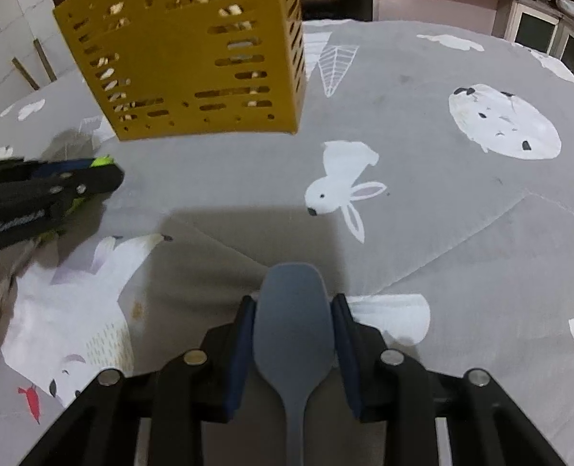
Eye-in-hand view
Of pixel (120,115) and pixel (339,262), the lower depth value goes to pixel (339,262).
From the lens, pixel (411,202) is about 0.145 m away.
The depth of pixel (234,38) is 0.132 m.
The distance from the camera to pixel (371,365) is 0.075 m.
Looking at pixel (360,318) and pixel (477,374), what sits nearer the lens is pixel (477,374).
